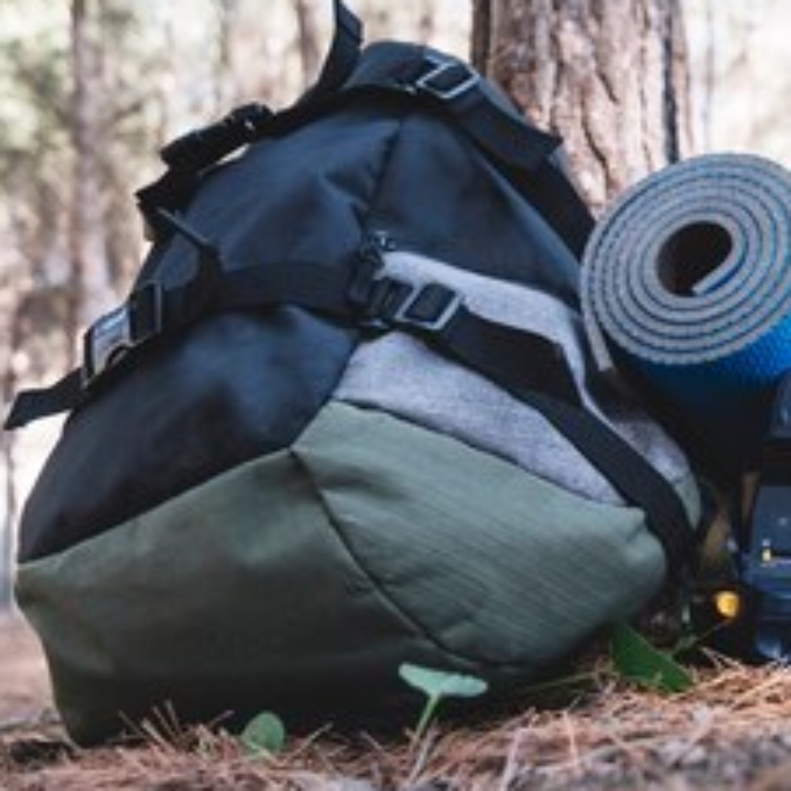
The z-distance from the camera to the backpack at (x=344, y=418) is 51.1 cm.
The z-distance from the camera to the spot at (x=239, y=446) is 50.9 cm.
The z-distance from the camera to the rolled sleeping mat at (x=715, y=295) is 57.2 cm.
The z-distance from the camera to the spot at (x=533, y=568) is 51.8 cm.
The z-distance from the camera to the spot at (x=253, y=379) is 52.1 cm.
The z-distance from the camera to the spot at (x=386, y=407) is 52.2 cm.
